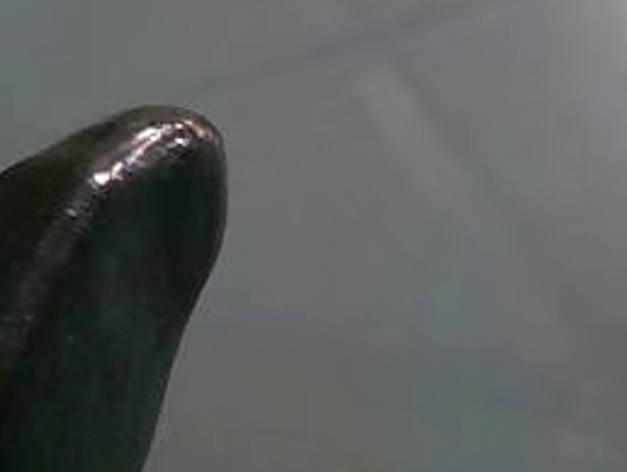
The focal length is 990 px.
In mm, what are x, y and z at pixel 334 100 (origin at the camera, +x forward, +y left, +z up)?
(207, -4, 28)

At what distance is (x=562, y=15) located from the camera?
0.226 meters

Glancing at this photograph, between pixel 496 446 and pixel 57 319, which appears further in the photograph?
pixel 496 446

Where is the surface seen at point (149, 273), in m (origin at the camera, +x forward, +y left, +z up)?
(0.089, 0.014, -0.003)

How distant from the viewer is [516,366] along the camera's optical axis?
0.490ft

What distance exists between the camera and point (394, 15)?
232 mm

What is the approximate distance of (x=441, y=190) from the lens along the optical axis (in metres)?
0.182

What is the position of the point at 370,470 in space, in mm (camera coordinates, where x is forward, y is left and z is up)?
(138, -8, -31)

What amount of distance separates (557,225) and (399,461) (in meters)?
0.055

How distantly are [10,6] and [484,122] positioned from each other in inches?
4.91

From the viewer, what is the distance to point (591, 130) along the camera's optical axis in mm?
191

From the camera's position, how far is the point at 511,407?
0.473 feet

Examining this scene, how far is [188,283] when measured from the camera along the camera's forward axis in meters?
0.101

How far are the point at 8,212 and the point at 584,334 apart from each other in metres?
0.101

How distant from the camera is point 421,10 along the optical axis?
23.4 centimetres

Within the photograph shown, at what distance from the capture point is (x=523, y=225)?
0.566ft

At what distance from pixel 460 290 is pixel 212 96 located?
0.078 metres

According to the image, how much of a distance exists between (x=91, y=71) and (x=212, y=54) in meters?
0.026

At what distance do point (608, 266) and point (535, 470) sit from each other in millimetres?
42
